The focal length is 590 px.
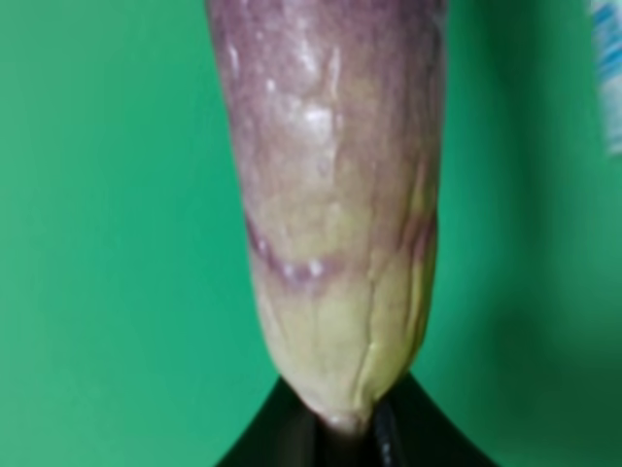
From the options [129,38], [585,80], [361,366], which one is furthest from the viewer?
[129,38]

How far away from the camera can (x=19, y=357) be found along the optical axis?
0.781 feet

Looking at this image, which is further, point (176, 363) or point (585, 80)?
point (176, 363)

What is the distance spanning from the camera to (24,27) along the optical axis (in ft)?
0.768

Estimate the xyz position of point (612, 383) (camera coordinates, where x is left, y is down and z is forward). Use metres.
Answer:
(-0.107, 0.054, 0.211)

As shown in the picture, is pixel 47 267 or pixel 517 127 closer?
pixel 517 127

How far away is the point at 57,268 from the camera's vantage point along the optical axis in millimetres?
235

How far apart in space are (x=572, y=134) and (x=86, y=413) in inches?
8.29

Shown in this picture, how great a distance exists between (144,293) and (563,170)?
0.162 metres

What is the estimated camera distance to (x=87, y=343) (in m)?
0.234

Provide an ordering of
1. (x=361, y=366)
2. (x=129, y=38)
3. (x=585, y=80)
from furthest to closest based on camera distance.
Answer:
1. (x=129, y=38)
2. (x=585, y=80)
3. (x=361, y=366)

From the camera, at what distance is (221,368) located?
22.8 cm

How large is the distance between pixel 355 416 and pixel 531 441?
158mm

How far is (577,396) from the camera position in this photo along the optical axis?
8.37 inches

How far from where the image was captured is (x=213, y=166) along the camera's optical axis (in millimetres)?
226

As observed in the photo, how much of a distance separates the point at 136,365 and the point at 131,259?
41 millimetres

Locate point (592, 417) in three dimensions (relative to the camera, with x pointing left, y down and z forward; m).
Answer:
(-0.100, 0.067, 0.212)

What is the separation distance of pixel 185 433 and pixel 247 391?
0.098 feet

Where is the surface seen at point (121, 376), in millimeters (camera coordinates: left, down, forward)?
(74, 57, 233)

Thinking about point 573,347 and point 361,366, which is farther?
point 573,347

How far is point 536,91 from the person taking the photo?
21.0 cm

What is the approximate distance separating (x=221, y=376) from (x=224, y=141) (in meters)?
0.090

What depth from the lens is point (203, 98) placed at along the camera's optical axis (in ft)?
0.741
